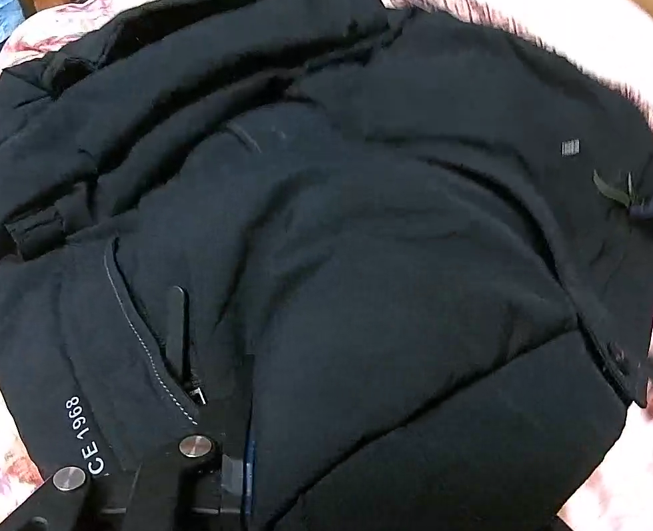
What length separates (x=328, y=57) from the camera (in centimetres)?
30.5

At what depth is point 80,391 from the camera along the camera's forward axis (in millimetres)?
168

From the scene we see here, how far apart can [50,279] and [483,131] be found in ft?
0.984

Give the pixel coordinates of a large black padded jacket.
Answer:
(344, 211)

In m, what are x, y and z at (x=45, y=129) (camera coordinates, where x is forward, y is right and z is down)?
(0.248, -0.215, -0.107)

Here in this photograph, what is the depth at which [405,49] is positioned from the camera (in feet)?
1.041

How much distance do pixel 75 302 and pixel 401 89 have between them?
0.854ft

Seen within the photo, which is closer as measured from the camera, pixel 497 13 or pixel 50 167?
pixel 50 167

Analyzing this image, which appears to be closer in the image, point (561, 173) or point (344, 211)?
point (344, 211)

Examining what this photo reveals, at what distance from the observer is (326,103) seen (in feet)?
0.936

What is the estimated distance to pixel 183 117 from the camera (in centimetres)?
27.0

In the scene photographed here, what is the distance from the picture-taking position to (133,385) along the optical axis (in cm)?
16.5

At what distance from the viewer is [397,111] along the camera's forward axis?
26.2 centimetres

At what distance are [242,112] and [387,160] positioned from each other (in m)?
0.123

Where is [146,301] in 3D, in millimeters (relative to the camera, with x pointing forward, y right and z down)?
(199, -94, 19)

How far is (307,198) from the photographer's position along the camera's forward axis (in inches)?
8.05

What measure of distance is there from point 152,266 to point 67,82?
0.228 metres

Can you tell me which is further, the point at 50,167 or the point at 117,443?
the point at 50,167
